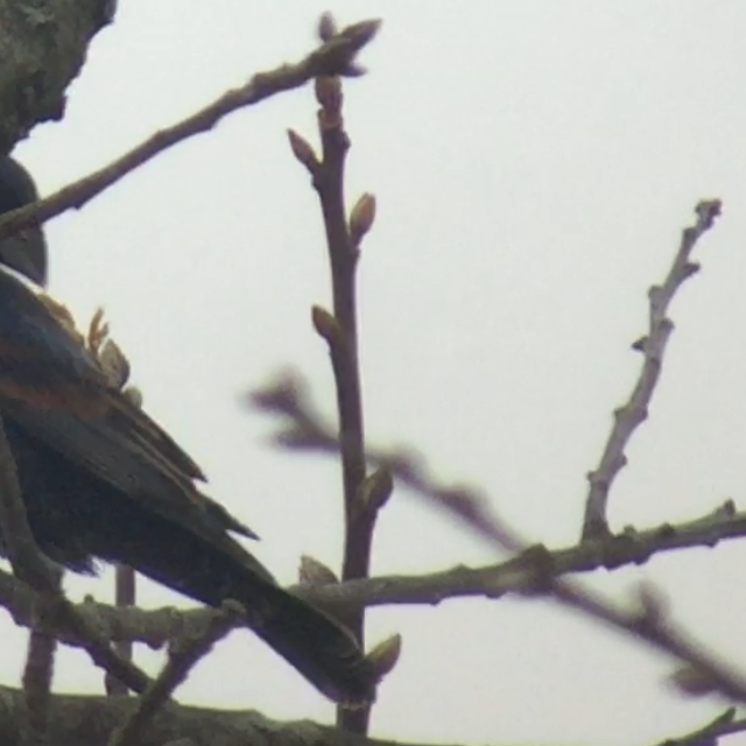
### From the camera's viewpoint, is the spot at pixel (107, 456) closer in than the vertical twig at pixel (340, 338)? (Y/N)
N

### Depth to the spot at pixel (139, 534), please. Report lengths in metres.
0.687 m

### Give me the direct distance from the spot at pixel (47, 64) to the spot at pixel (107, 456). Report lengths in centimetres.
20.6 cm

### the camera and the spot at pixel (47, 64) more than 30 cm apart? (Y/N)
Y

